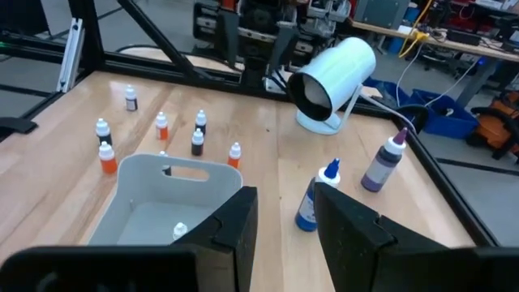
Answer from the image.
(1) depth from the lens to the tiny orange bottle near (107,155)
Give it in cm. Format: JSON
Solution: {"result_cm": 35.6}
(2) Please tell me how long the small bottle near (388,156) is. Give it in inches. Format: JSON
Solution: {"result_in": 4.5}
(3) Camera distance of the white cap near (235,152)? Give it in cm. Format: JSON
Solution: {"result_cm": 40.7}
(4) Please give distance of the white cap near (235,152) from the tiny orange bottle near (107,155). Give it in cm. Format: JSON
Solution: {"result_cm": 17.7}
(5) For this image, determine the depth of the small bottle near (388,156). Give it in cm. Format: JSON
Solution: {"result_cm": 39.4}
